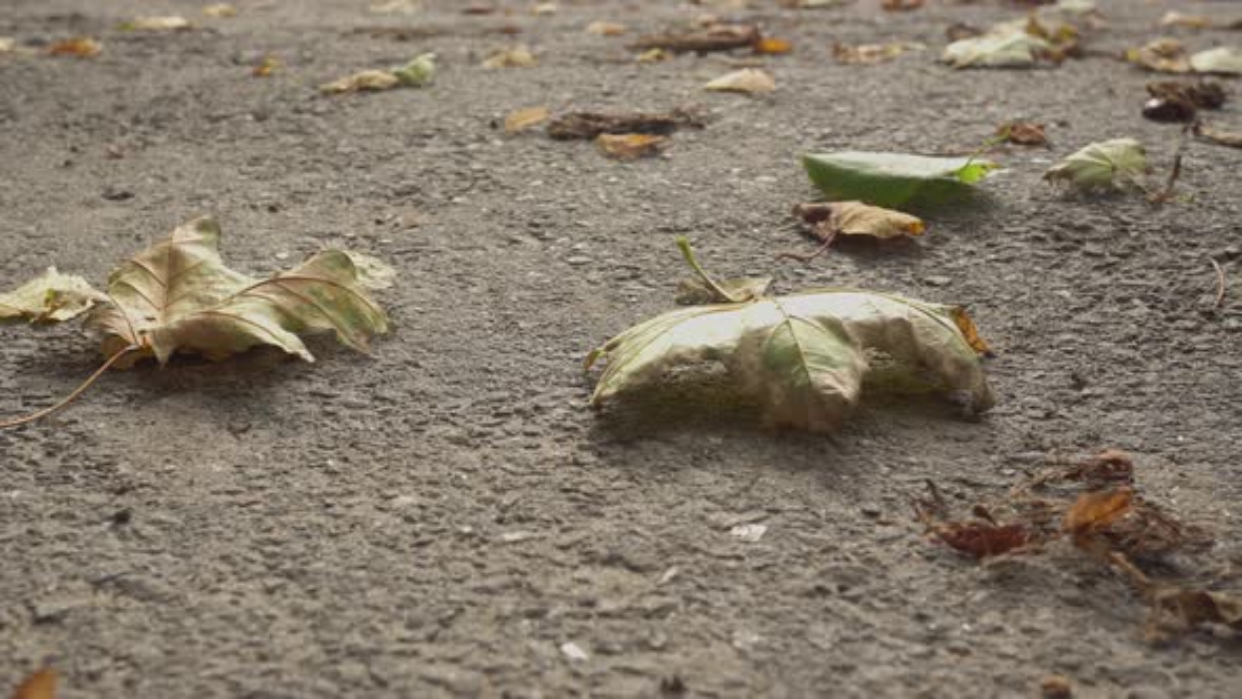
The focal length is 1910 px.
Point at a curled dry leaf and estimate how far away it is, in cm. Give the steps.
Location: (805, 354)
Opposite edges: (590, 354), (977, 358)
Span in pixels = √((977 - 590)² + (358 - 354)²) = 387 px
Real span ≈ 12.8 cm
Depth = focal length · real span / span in pixels = 1910 · 12.8 / 387 = 63.2 cm
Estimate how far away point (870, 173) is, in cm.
84.3
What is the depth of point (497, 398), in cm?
66.9
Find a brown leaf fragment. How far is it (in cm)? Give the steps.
Location: (619, 123)
Opposite edges: (548, 127), (702, 121)
Span in pixels = √((702 - 548)² + (127 - 121)²) = 154 px
Real span ≈ 8.2 cm
Depth = focal length · real span / span in pixels = 1910 · 8.2 / 154 = 101.7 cm
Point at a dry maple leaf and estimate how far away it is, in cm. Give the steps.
Location: (232, 302)
Opposite edges: (95, 306), (371, 300)
Span in pixels = √((371 - 95)² + (306 - 300)²) = 276 px
Real span ≈ 10.1 cm
Depth = focal length · real span / span in pixels = 1910 · 10.1 / 276 = 69.9 cm
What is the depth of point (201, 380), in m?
0.68
